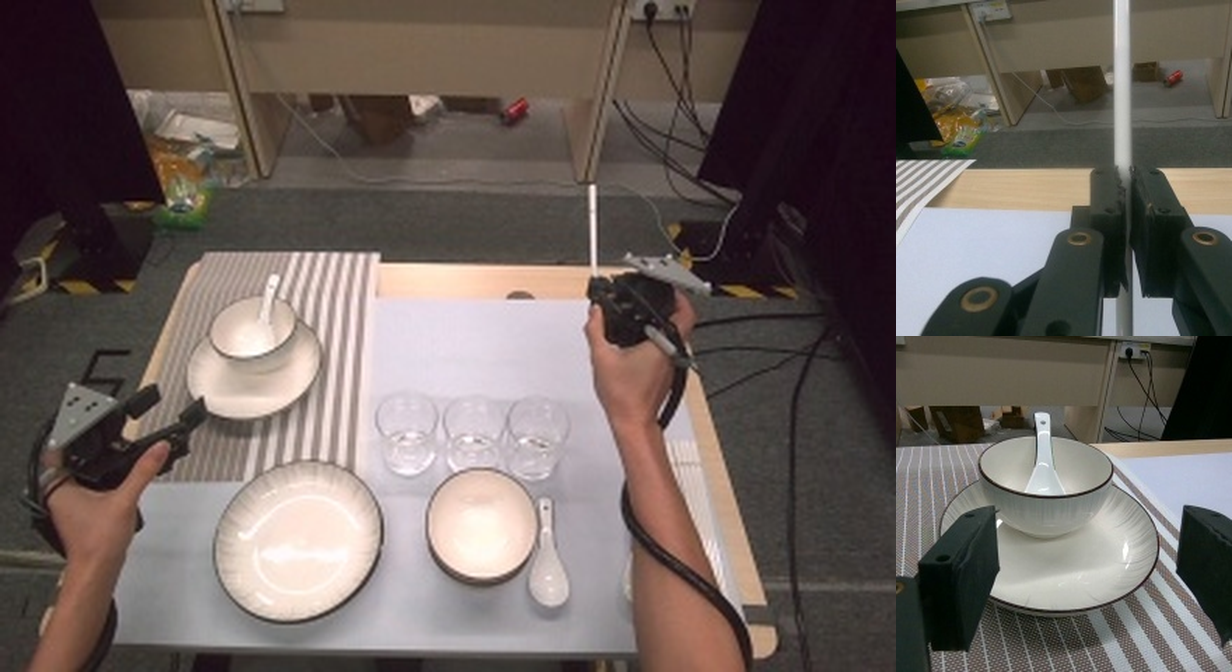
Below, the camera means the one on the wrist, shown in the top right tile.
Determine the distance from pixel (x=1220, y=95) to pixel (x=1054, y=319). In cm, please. About 168 centimeters.
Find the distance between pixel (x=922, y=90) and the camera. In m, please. I'd estimate 2.39 meters.
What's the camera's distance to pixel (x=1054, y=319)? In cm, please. 5 centimeters or so.
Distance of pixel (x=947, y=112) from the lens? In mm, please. Somewhere near 2078 millimeters.
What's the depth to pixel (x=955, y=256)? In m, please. Maybe 0.34 meters.
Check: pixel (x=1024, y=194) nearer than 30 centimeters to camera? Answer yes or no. No
